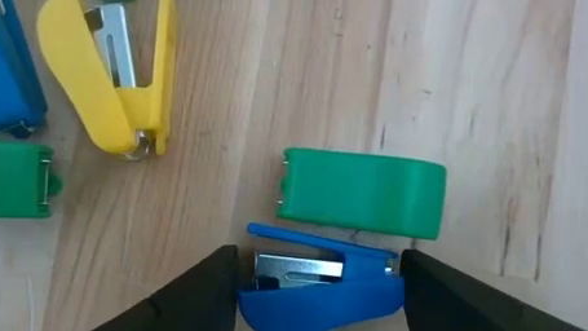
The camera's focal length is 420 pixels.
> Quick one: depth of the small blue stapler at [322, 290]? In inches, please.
Roughly 3.7 in.
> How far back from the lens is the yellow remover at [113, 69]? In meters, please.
Depth: 0.097 m.
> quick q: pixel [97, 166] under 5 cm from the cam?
No
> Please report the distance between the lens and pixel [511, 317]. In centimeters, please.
That's 6.8 cm.
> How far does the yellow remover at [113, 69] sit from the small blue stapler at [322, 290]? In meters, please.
They're about 0.069 m apart.
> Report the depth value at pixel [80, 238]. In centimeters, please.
10.6 cm from the camera.
